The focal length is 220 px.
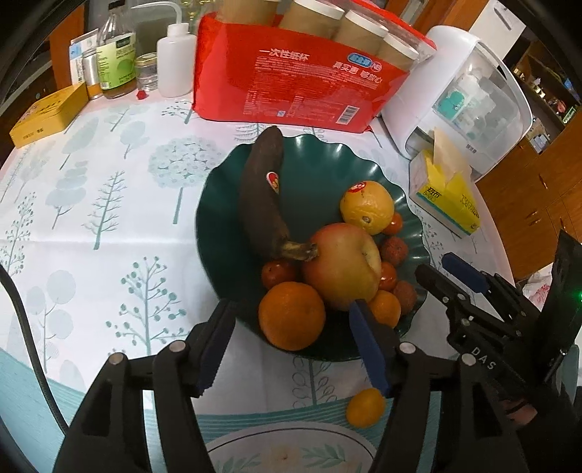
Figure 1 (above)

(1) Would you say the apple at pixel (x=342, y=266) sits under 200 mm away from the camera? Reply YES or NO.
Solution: YES
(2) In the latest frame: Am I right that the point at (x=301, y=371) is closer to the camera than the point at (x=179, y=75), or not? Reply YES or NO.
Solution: YES
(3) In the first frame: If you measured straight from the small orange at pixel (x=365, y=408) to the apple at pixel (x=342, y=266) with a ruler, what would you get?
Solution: approx 117 mm
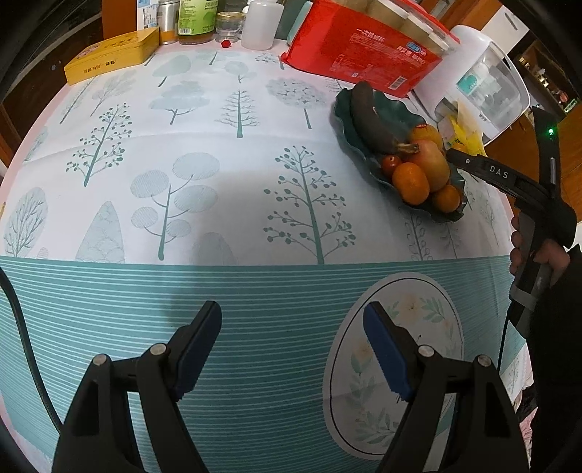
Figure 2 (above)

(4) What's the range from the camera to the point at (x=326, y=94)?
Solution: Maybe 279 mm.
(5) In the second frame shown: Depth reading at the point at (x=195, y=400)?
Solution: Approximately 122 mm.
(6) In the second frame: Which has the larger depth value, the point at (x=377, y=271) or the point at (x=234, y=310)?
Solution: The point at (x=377, y=271) lies farther out.
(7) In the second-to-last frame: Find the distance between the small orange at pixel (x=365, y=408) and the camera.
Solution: Approximately 135 mm.
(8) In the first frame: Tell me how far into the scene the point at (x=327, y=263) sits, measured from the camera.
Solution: Roughly 145 mm.
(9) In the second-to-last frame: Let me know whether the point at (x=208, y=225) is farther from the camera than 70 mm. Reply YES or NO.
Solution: YES
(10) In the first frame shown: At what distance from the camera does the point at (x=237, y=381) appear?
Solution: 145 mm from the camera.
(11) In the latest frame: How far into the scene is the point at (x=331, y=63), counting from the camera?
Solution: 272 mm or so.
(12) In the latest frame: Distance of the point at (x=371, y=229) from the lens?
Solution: 212 mm, roughly.
